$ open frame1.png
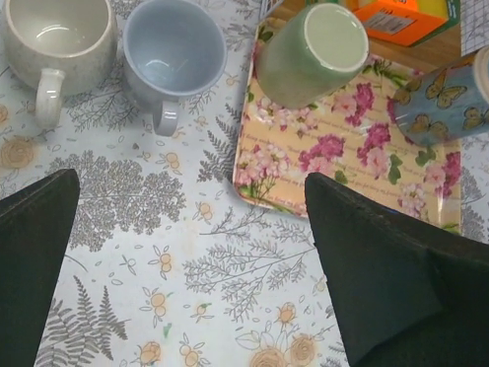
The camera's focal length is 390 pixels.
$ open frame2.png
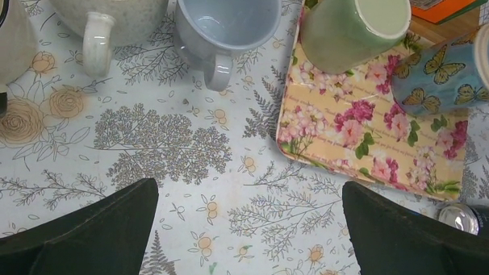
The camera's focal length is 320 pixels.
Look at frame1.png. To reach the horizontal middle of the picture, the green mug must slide left.
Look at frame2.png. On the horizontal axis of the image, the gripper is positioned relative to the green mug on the left.
